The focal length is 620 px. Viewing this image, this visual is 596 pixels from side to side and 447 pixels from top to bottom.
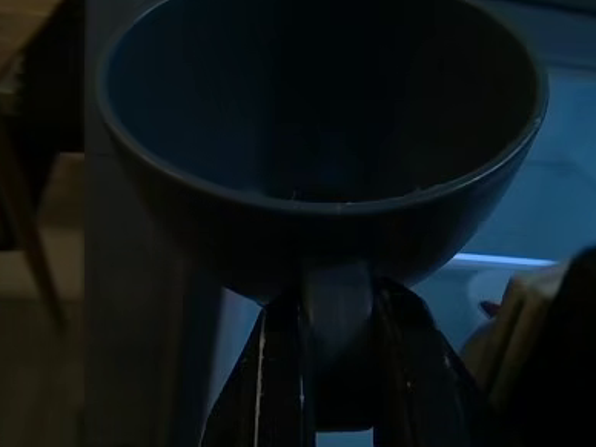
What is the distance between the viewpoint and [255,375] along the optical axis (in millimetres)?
80

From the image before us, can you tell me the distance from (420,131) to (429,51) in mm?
21

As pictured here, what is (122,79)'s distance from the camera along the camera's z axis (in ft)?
0.414

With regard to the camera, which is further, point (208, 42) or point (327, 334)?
point (208, 42)

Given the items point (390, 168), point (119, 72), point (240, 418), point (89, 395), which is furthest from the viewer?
point (89, 395)

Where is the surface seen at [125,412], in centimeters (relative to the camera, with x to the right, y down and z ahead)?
(-26.5, 28.8, 95.7)

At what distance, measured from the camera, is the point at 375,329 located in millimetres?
92

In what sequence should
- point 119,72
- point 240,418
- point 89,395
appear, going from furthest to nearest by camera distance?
point 89,395
point 119,72
point 240,418

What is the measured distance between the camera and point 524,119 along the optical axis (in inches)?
4.62

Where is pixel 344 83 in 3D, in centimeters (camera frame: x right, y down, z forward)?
(1.3, -3.8, 16.7)

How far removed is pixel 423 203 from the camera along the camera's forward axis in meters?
0.099

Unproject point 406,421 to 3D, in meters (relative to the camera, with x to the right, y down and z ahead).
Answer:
(0.012, 0.023, 0.073)

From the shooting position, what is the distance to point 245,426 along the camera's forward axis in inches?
2.90

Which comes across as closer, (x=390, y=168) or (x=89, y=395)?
(x=390, y=168)

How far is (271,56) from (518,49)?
0.064m

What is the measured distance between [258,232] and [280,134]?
7.8 cm

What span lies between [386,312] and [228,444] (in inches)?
1.19

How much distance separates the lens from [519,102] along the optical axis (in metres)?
0.122

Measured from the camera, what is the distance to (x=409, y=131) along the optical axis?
0.541ft

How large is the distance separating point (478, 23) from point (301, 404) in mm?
98

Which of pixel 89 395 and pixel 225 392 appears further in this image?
pixel 89 395

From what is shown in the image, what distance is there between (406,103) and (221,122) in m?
0.049

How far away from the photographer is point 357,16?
0.156 meters
